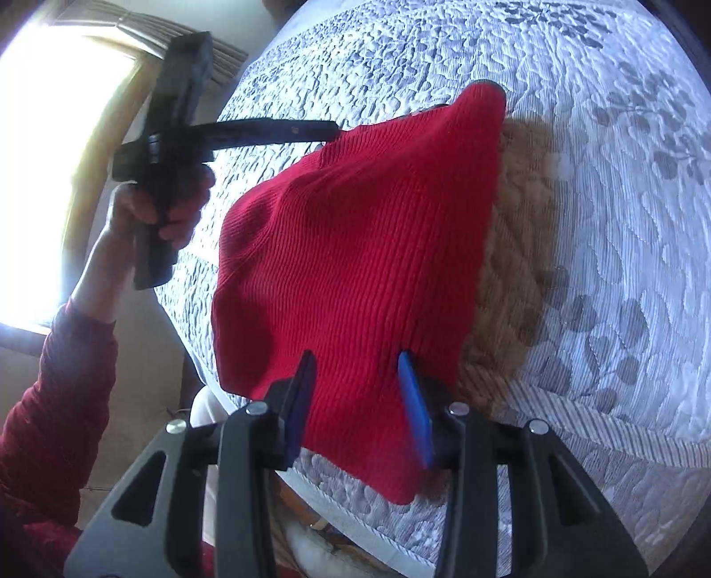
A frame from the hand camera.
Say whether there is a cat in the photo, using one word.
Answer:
No
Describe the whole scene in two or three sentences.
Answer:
A red ribbed garment lies bunched up on a pale grey quilted cover with a leafy pattern. The black jaws of a gripper reach in from the bottom edge, and a hand at the left holds another black gripper over the fabric. A bright window is at the upper left.
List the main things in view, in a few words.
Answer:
Red knit garment, quilted bed cover, two black grippers, hand, bright window
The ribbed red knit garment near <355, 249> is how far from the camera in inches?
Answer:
From the lens, the ribbed red knit garment near <355, 249> is about 6.4 in away.
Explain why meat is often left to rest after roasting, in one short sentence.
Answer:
Resting helps the meat keep its juices when it is sliced.
